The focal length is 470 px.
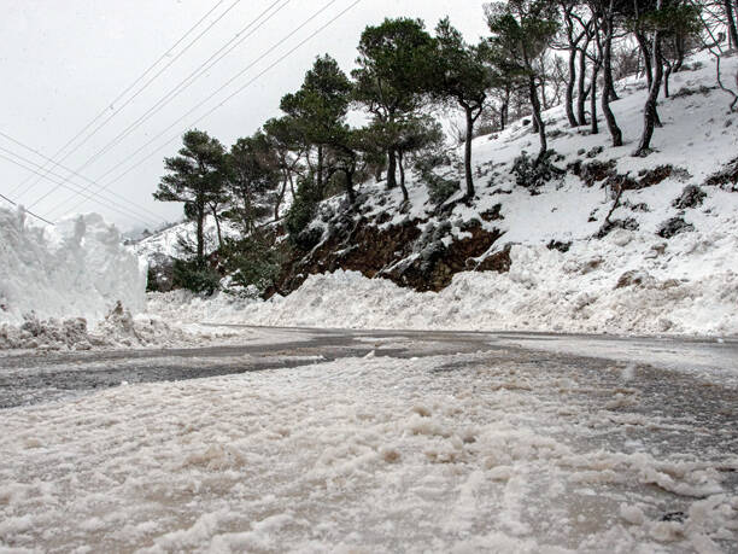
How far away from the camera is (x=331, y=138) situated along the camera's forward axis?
80.6 ft

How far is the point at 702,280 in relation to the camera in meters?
10.4

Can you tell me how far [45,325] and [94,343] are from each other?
34.4 inches

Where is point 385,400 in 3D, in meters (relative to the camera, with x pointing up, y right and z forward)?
(-0.71, 0.09, 2.69)

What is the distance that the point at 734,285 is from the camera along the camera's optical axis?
9.60 metres

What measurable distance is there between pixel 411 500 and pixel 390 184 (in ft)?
84.5

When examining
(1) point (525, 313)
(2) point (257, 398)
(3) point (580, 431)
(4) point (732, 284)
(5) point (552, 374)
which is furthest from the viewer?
(1) point (525, 313)

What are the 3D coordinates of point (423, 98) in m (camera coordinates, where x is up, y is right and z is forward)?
(8.82, 2.71, 23.05)

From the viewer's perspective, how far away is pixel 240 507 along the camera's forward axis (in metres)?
1.30

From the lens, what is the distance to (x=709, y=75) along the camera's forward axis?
2419 centimetres

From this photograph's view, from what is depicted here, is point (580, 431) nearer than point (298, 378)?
Yes

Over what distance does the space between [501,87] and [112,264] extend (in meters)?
17.6

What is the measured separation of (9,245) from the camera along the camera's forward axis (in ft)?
29.1

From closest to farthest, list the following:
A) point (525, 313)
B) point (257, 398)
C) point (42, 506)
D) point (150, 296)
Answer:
1. point (42, 506)
2. point (257, 398)
3. point (525, 313)
4. point (150, 296)

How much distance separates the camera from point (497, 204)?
19.5 meters

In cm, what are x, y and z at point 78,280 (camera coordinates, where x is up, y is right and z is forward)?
(-8, -665, 1063)

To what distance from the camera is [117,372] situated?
447 cm

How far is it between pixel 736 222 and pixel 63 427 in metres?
14.8

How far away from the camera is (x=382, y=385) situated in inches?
129

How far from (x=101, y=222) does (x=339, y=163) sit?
1939cm

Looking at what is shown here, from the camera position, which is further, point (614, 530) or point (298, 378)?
point (298, 378)

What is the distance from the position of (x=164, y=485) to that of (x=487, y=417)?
140 cm

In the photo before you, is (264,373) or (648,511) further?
(264,373)
